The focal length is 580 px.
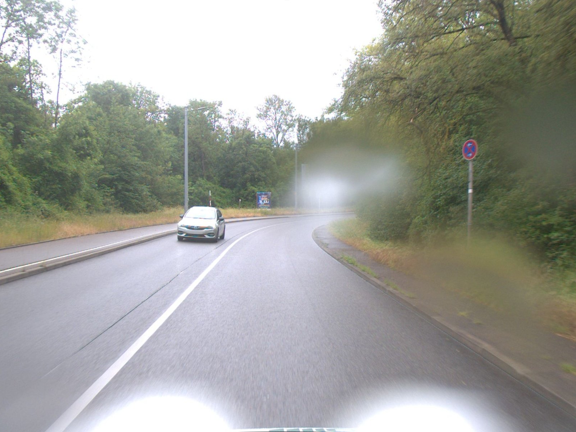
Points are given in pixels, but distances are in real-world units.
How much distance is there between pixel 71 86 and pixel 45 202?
1327 centimetres

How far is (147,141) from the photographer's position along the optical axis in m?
51.3

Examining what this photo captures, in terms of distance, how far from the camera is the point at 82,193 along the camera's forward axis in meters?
30.5

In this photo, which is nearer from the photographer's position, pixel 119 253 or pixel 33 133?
pixel 119 253

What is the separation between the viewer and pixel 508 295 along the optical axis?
9.01 metres

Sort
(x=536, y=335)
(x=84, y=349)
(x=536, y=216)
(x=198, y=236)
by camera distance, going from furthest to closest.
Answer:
(x=198, y=236), (x=536, y=216), (x=536, y=335), (x=84, y=349)

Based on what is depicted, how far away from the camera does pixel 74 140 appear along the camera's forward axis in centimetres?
3017

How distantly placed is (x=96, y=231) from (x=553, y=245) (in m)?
20.0

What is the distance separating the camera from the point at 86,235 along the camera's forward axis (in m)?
24.9

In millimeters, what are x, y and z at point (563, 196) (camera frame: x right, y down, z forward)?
(5989, -408, 12680)

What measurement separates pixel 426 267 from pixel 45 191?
21.2 meters

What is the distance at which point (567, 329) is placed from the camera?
23.7 ft

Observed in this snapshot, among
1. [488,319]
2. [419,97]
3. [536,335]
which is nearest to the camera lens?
[536,335]

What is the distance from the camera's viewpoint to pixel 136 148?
4285 cm

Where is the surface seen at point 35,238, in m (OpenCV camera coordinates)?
(-8.89, 0.77, 20.45)

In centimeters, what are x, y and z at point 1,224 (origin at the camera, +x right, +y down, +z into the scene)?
(-1080, 29, 2186)

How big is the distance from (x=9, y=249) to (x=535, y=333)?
50.3 ft

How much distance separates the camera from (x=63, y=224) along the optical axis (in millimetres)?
24556

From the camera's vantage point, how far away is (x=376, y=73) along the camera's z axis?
14214 millimetres

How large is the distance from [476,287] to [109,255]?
11082 mm

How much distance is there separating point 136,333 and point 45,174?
79.2 feet

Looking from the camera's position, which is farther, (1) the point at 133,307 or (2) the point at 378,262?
(2) the point at 378,262

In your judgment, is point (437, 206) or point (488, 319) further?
point (437, 206)
